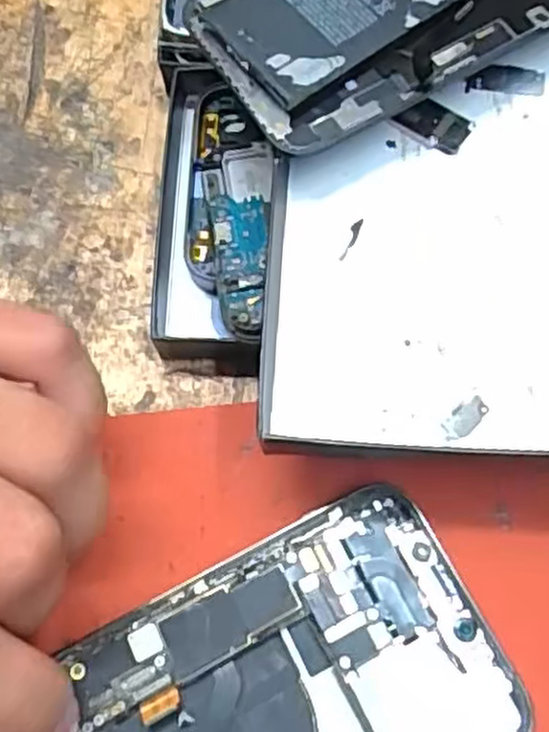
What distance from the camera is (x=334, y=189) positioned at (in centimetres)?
21.4

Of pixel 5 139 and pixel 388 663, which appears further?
pixel 5 139

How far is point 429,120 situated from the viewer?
0.721ft

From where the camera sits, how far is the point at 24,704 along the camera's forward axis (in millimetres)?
162

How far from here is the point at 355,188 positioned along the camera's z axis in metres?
0.215

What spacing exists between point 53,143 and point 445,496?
0.178m

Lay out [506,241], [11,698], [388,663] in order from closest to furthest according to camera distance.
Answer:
[11,698] → [388,663] → [506,241]

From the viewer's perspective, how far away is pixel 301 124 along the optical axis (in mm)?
201

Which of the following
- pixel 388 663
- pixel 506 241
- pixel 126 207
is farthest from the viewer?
pixel 126 207

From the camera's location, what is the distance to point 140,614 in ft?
0.629

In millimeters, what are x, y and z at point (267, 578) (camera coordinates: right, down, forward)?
(-2, 55, 193)

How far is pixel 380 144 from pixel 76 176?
4.20 inches

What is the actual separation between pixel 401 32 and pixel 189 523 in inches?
5.94

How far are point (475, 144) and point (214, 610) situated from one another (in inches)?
5.96

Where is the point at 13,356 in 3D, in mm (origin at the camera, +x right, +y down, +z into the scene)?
(-61, -2, 177)

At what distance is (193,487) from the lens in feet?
0.687

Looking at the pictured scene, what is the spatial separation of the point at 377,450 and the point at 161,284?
0.335 ft

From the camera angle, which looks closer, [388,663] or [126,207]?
[388,663]

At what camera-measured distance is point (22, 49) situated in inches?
10.84

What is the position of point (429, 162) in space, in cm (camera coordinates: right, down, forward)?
(4.6, -6.1, 21.6)

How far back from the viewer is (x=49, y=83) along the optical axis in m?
0.270

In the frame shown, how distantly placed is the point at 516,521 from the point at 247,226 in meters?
0.115

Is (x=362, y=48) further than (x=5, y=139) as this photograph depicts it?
No
